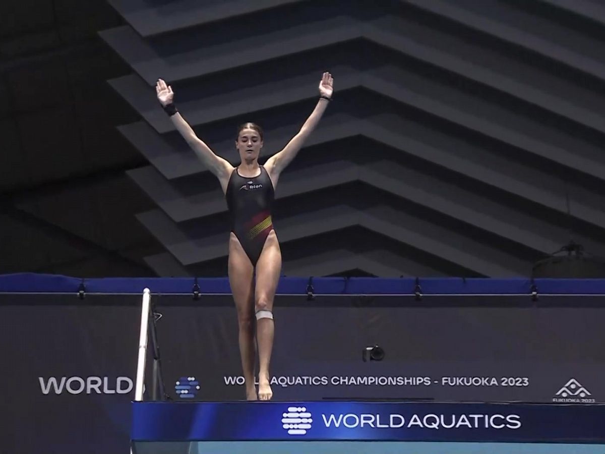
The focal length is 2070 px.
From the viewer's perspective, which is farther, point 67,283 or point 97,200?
point 97,200

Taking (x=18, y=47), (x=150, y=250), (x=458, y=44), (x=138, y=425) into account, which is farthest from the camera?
(x=150, y=250)

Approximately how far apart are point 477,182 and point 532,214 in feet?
2.70

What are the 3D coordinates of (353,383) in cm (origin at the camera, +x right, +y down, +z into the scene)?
(43, 131, 1741)

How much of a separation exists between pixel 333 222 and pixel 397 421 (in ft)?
47.4

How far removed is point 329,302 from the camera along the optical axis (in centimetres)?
1790

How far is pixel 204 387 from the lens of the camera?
1722 centimetres

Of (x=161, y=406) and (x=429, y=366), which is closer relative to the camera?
(x=161, y=406)

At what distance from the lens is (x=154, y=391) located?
14743 mm

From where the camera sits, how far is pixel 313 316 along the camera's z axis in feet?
58.3

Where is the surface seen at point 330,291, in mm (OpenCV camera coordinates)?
(242, 556, 17959)

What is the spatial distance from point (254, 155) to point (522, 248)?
13500mm

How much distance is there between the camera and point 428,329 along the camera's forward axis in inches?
698

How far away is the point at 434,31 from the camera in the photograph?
2468 cm

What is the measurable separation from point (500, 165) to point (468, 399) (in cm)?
913

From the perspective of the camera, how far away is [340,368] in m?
17.5

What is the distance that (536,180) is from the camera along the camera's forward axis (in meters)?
26.1

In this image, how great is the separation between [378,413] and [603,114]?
12400 millimetres

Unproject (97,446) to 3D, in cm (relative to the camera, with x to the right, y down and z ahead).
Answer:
(-165, 176, 1666)

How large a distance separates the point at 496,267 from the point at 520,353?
9897 mm

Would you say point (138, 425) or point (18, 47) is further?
point (18, 47)

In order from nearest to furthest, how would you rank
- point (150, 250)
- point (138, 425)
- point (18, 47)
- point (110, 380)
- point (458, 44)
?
point (138, 425) < point (110, 380) < point (458, 44) < point (18, 47) < point (150, 250)

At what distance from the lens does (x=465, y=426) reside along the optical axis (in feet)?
41.8
